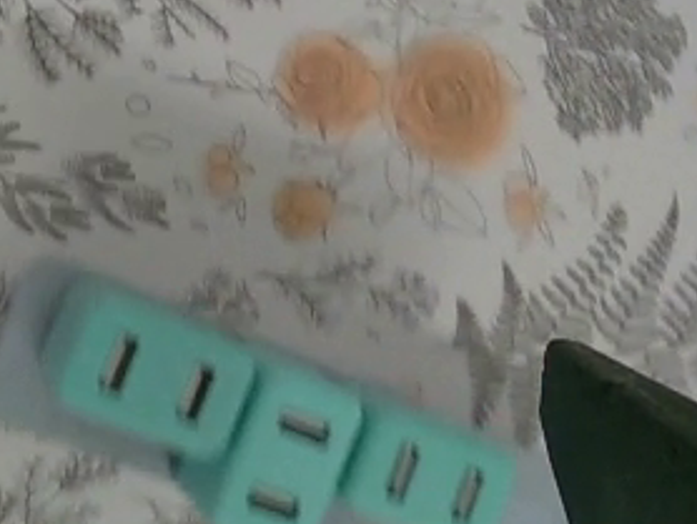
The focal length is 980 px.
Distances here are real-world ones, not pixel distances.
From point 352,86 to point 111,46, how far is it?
73 mm

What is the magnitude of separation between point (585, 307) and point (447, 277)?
0.168 feet

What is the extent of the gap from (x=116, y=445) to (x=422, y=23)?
0.512 ft

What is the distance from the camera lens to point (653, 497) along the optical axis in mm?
112

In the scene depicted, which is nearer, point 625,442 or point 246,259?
point 625,442

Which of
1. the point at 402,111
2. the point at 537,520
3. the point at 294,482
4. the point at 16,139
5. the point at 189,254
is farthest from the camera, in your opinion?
the point at 537,520

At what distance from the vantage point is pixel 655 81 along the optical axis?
13.29 inches

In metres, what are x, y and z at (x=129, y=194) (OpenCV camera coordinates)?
(-0.062, -0.019, 0.274)

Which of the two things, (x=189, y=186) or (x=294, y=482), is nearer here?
(x=294, y=482)

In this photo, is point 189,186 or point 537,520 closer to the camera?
point 189,186

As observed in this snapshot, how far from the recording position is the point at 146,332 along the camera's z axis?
205 millimetres

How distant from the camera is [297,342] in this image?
11.66 inches

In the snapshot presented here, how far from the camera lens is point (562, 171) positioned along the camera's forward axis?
327 mm

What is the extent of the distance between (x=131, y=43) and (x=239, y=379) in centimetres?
11.1

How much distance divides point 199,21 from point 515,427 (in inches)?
6.41

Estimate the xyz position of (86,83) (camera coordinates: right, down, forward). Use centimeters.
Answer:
(-7.3, -5.0, 26.7)

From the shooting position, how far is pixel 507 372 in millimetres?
324

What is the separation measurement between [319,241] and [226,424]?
95mm

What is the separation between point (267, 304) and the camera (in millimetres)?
292

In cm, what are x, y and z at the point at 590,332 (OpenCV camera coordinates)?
(7.8, 2.3, 33.5)

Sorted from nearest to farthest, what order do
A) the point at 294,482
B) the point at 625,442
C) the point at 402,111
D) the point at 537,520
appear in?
the point at 625,442, the point at 294,482, the point at 402,111, the point at 537,520

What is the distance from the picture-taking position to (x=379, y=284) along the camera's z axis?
1.001 ft

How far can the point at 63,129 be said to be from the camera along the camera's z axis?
0.265 meters
